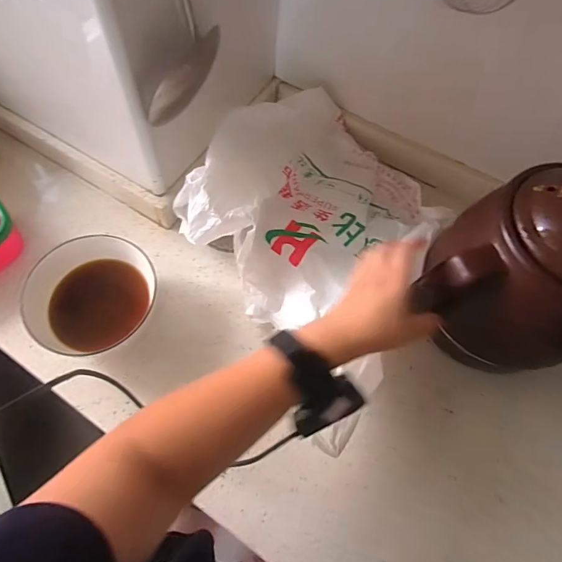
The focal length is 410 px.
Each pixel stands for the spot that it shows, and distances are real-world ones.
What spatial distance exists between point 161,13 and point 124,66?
0.06 m

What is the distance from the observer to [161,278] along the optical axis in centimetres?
56.0

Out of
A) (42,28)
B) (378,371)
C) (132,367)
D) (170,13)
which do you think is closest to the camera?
(170,13)

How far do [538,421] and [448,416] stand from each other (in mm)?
105

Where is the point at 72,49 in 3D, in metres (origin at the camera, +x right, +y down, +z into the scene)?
(-0.484, -0.537, 0.892)

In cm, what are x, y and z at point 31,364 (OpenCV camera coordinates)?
(-32.2, 10.6, 50.9)

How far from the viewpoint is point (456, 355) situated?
0.55 metres

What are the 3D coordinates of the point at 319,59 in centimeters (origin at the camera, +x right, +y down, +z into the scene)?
(5.7, -34.2, 61.9)

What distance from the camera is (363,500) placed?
480 mm

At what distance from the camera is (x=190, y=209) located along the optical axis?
477mm

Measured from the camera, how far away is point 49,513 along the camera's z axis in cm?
22.4

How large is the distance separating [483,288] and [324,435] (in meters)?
0.22

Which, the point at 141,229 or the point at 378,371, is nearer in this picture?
the point at 378,371

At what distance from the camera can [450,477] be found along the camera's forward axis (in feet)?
1.64

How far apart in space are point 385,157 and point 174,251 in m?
0.38

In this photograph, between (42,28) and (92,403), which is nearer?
(92,403)

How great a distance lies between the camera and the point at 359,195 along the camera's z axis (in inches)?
23.40

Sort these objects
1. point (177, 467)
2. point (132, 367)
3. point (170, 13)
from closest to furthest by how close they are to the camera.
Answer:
point (177, 467), point (170, 13), point (132, 367)

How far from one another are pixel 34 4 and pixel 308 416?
955mm

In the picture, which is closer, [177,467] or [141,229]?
[177,467]

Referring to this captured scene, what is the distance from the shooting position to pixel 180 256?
58.3cm

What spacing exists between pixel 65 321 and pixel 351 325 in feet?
1.21

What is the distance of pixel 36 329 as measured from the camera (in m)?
0.47
